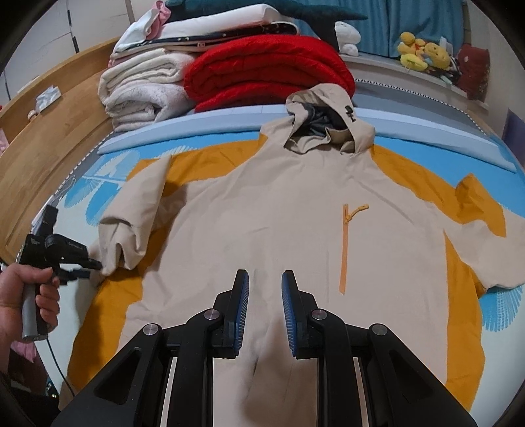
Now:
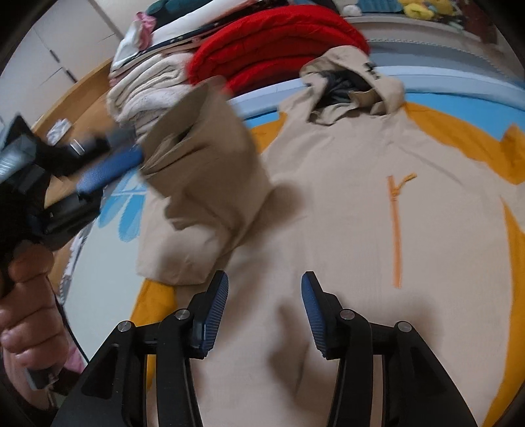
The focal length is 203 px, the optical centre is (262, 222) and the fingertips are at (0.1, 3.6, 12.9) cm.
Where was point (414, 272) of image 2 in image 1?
[357, 282]
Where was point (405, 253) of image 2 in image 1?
[350, 266]
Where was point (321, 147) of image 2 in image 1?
[291, 172]
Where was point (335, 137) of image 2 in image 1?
[305, 164]
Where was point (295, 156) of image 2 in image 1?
[267, 175]
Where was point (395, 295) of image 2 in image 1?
[341, 298]
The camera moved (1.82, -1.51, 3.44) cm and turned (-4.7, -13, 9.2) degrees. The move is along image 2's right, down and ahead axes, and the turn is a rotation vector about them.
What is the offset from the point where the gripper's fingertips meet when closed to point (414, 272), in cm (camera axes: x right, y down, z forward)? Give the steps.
Match in image 1: (357, 282)
Lens distortion: too large to triangulate
Depth ≈ 14.8 cm
Right of the camera ≈ 14.3 cm
Down from the camera ≈ 4.7 cm
Offset = (right, down, depth) - fingertips = (14.3, 4.7, 14.8) - (0.1, 3.6, 12.9) = (14.2, 1.1, 1.9) cm
Between the fingers? no
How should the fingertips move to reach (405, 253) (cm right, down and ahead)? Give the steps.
Match in image 1: (350, 266)
Lens distortion: too large to triangulate
Depth ≈ 16.2 cm
Right of the camera ≈ 14.0 cm
Down from the camera ≈ 3.0 cm
Offset = (right, down, depth) - fingertips = (14.0, 3.0, 16.2) - (0.1, 3.6, 12.9) = (13.9, -0.6, 3.3) cm
Between the fingers? no
